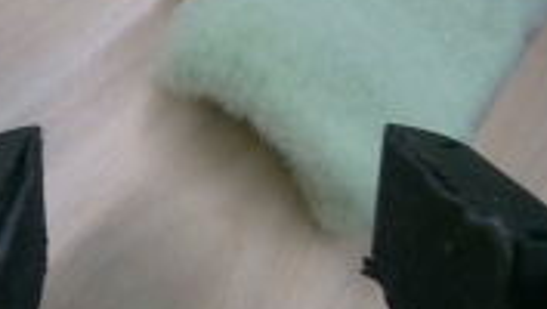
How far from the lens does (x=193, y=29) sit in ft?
0.445

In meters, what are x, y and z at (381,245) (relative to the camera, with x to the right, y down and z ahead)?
(0.015, 0.013, 0.102)

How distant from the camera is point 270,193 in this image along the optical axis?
0.494 ft

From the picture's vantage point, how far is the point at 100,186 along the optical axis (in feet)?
0.446

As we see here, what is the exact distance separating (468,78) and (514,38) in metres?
0.021

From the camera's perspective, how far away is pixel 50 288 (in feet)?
0.407

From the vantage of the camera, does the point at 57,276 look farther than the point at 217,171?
No

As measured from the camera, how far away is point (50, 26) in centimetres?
14.7

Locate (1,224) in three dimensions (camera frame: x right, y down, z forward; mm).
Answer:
(-32, 8, 76)

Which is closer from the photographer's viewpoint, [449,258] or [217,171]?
[449,258]

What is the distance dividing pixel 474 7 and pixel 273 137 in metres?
0.060

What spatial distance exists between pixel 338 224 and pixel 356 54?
35mm

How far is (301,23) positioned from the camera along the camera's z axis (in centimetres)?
13.8

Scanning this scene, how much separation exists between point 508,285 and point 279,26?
0.077 m

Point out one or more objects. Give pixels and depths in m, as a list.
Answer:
- pale green fleece cloth (360, 20): 0.144 m

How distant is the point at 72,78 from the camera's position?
0.144 metres

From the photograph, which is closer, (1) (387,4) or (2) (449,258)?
(2) (449,258)

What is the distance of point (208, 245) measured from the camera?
14.0 cm
